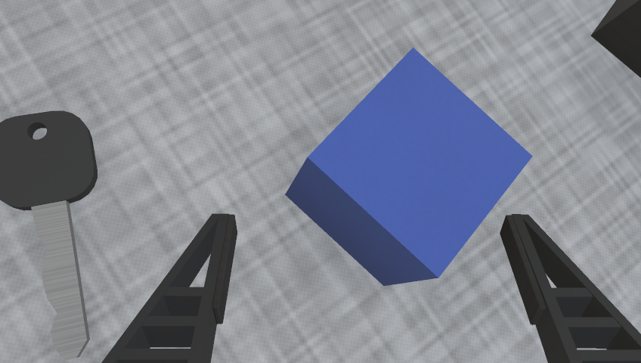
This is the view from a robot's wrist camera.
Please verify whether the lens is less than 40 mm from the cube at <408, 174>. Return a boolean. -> false
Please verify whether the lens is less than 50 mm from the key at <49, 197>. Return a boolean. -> false
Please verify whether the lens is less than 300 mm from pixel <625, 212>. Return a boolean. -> true
